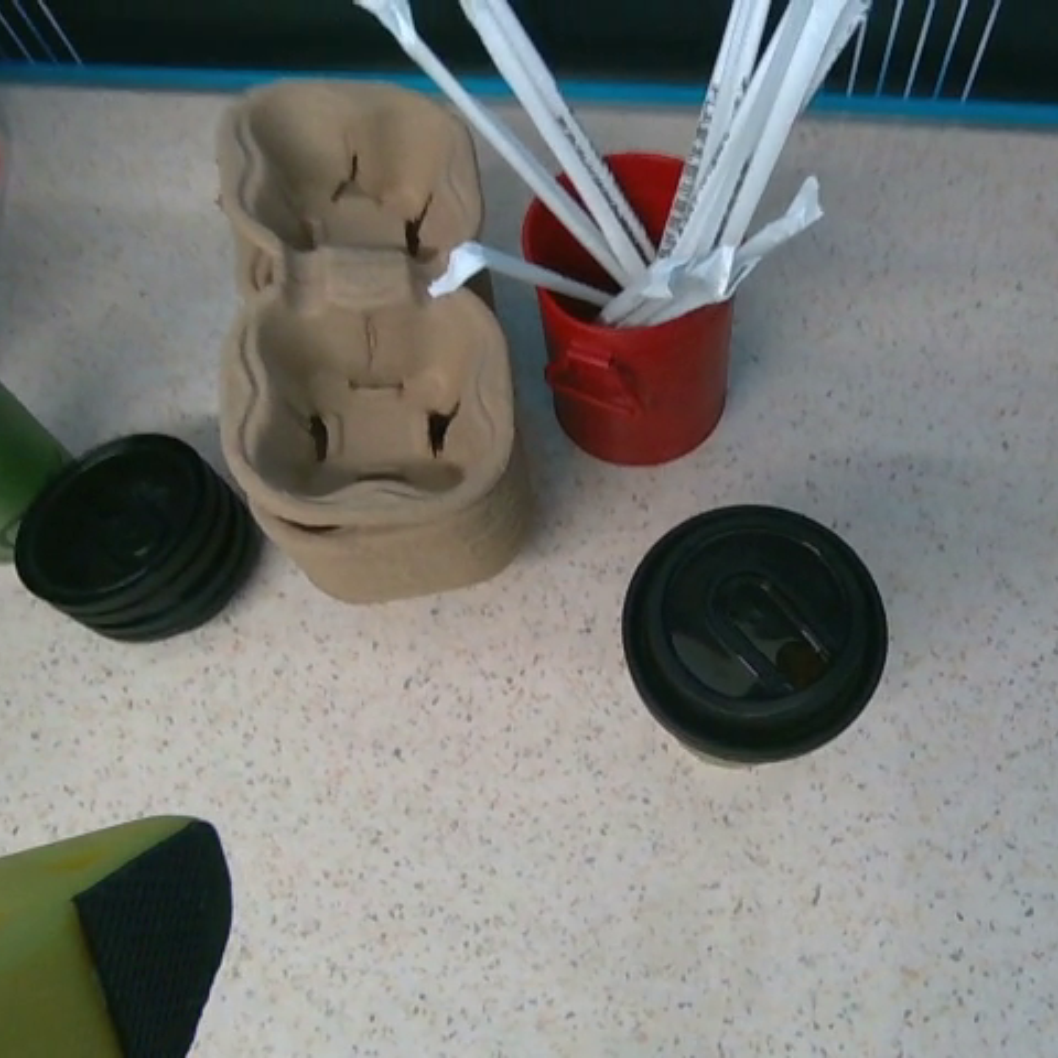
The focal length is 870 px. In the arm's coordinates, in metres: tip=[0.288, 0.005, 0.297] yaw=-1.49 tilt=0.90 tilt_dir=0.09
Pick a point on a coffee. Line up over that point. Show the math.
Coffee: at (754, 631)
Spot straight below the gripper: (658, 925)
Error right in the picture ≈ 0.034 m
Error up in the picture ≈ 0.086 m
Picture right, in the arm's axes = (cos(yaw), sin(yaw)) = (cos(-1.49), sin(-1.49)) = (0.081, -0.997)
Picture up, in the arm's axes = (-sin(yaw), cos(yaw)) = (0.997, 0.081)
Move = error right × picture right + error up × picture up = 0.034 × (0.081, -0.997) + 0.086 × (0.997, 0.081) = (0.088, -0.027) m
Target = tip + move = (0.288, 0.005) + (0.088, -0.027) = (0.376, -0.022) m
Distance to move = √(0.088² + (-0.027)²) = 0.092 m
Lined up to begin with (within 0.02 m)? 0.092 ≥ 0.02, so no
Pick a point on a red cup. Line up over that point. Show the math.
Red cup: at (638, 366)
Spot straight below the gripper: (658, 925)
Error right in the picture ≈ -0.003 m
Error up in the picture ≈ 0.212 m
Picture right, in the arm's axes = (cos(yaw), sin(yaw)) = (cos(-1.49), sin(-1.49)) = (0.081, -0.997)
Picture up, in the arm's axes = (-sin(yaw), cos(yaw)) = (0.997, 0.081)
Move = error right × picture right + error up × picture up = -0.003 × (0.081, -0.997) + 0.212 × (0.997, 0.081) = (0.211, 0.020) m
Target = tip + move = (0.288, 0.005) + (0.211, 0.020) = (0.499, 0.025) m
Distance to move = √(0.211² + 0.020²) = 0.212 m
Lined up to begin with (within 0.02 m)? 0.212 ≥ 0.02, so no
